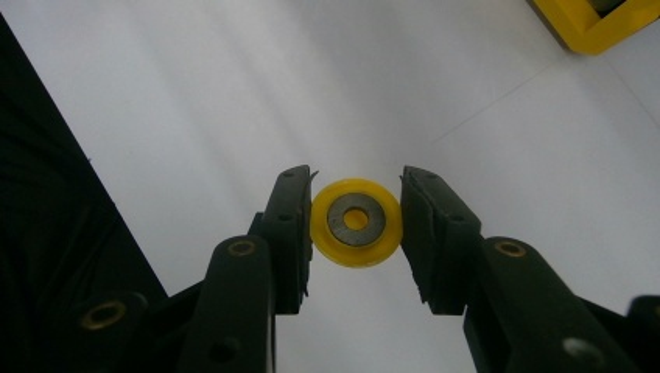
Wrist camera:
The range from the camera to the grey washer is 92 millimeters.
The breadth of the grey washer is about 15 millimeters.
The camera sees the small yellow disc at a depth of 91 millimeters.
